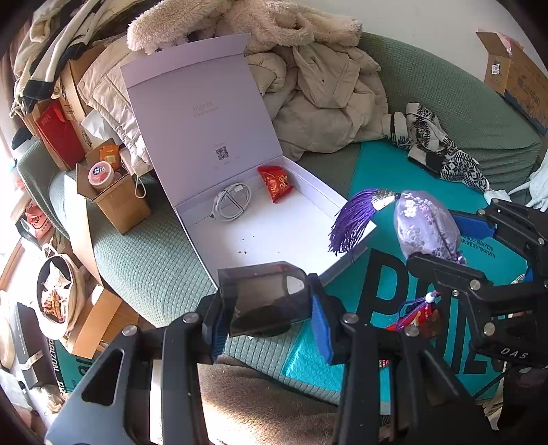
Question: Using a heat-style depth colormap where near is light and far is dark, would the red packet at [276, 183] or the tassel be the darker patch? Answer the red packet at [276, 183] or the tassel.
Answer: the red packet

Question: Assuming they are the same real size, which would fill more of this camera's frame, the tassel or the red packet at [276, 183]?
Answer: the tassel

